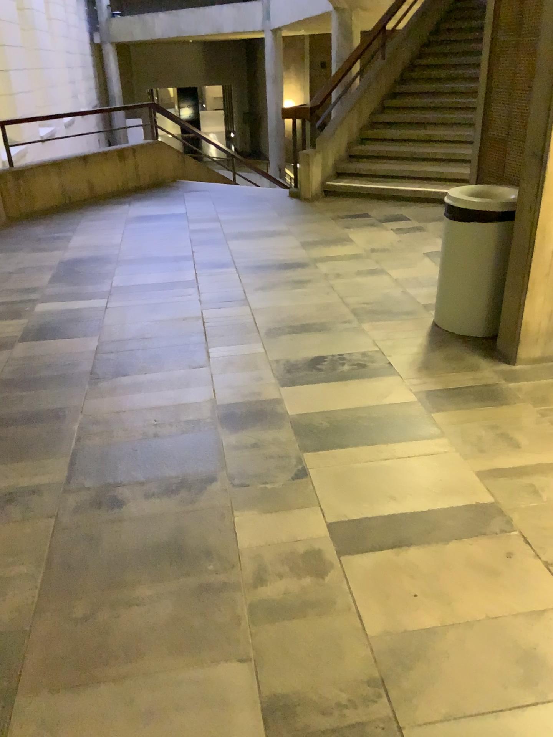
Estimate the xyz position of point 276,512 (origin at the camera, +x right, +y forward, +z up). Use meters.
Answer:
(0.00, 2.09, -0.52)

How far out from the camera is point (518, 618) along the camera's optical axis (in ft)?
5.48

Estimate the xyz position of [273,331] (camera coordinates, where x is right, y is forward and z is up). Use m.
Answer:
(-0.01, 3.50, 0.17)

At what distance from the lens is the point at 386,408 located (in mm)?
2680

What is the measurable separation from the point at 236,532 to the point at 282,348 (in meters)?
1.43

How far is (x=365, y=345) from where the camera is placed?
10.8ft

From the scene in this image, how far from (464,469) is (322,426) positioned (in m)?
0.60

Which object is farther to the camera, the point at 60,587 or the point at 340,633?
the point at 60,587

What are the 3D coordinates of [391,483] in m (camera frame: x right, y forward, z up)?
(0.42, 2.22, -0.45)

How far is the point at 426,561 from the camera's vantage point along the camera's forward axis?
187 cm

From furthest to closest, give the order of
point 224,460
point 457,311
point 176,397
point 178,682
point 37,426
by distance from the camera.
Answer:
point 457,311 → point 176,397 → point 37,426 → point 224,460 → point 178,682

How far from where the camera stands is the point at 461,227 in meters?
3.16

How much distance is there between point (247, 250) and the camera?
16.1 feet

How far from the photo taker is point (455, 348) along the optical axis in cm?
323

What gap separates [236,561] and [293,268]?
2930 mm

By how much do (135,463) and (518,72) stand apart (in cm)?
274

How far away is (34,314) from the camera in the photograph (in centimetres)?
388

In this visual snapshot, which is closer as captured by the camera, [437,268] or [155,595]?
[155,595]

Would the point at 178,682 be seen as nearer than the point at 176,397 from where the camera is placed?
Yes

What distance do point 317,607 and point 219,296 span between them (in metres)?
2.62

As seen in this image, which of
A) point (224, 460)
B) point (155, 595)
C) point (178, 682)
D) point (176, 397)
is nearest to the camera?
point (178, 682)

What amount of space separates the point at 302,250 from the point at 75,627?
3.63 metres

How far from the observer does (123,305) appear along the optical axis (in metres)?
3.96
